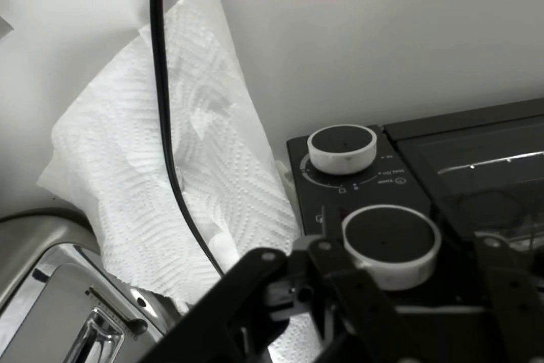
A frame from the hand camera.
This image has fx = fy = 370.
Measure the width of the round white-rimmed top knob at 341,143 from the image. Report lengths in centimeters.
approx. 4.0 cm
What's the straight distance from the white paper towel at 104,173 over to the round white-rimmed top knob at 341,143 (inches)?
approx. 6.3 in
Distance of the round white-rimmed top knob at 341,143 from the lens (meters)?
approx. 0.224 m
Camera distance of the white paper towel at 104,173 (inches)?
approx. 9.9 in
